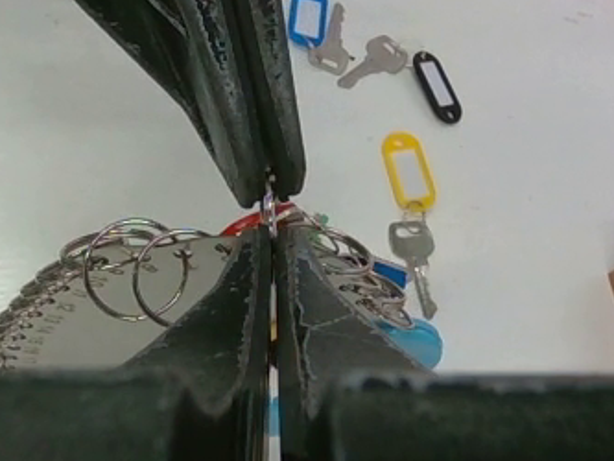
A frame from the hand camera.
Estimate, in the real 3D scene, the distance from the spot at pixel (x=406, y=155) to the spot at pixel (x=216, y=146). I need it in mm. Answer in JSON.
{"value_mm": 265}

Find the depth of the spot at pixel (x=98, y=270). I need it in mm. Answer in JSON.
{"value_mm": 156}

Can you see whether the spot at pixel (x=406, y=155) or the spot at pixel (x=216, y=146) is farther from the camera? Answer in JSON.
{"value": "spot at pixel (x=406, y=155)"}

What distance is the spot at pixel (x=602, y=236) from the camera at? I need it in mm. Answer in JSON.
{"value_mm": 428}

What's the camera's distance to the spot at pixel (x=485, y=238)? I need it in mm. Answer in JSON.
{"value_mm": 400}

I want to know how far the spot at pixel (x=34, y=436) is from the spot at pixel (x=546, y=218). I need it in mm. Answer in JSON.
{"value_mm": 415}

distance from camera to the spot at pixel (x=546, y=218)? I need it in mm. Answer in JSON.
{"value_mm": 419}

